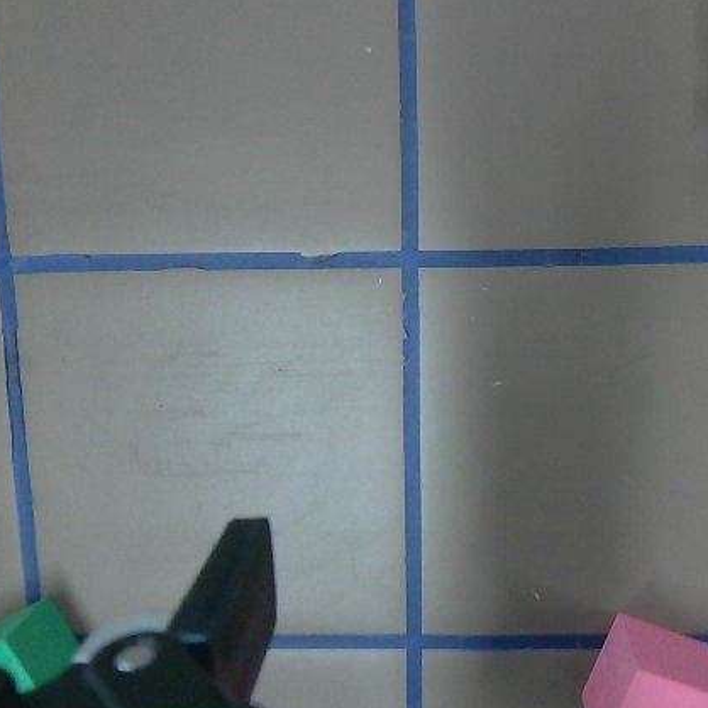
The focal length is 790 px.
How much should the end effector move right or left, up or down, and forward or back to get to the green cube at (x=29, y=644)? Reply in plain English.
To bring the fingertips to the green cube at (x=29, y=644), the gripper must move 26.4 centimetres left, 19.7 centimetres down and 26.1 centimetres forward.
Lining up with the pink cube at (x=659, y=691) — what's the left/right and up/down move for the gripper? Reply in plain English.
For a straight-on approach to the pink cube at (x=659, y=691), shift the end effector 9.6 centimetres right and 20.3 centimetres down.
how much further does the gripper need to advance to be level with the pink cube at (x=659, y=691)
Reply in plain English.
The along-axis distance from the fingertips to the pink cube at (x=659, y=691) works out to 23.5 centimetres.
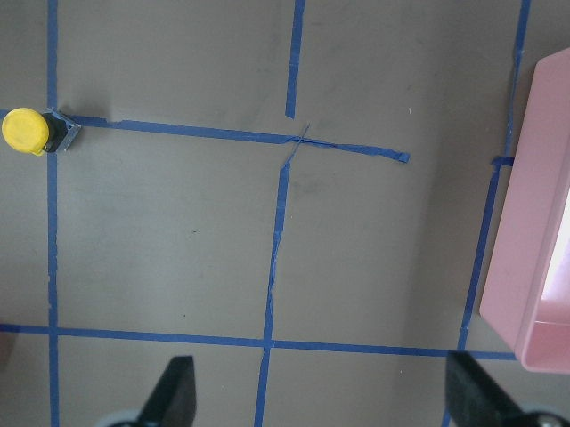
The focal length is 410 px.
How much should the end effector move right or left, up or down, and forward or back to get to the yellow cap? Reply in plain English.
To bring the fingertips to the yellow cap, the gripper must move 23.9 centimetres left, 11.3 centimetres up and 20.3 centimetres forward.
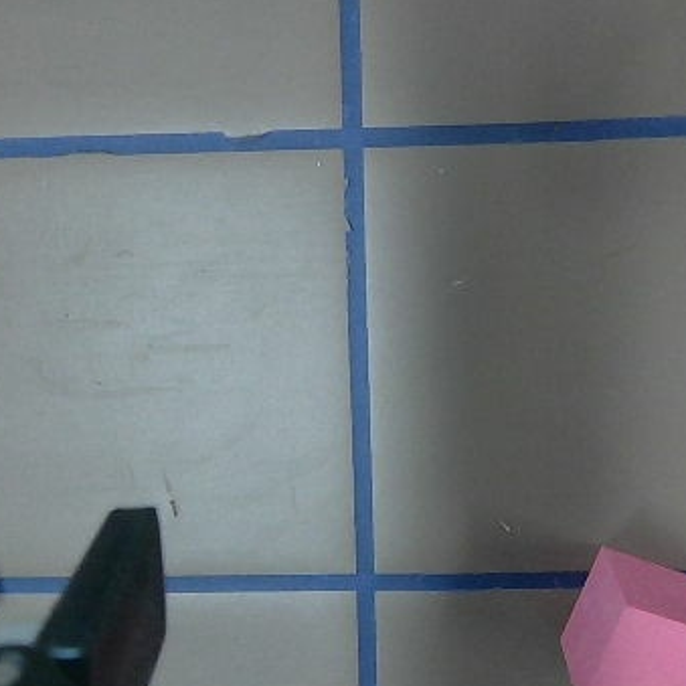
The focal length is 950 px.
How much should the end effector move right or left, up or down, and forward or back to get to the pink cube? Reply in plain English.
To bring the fingertips to the pink cube, the gripper must move 11.2 centimetres right, 18.5 centimetres down and 25.5 centimetres forward.
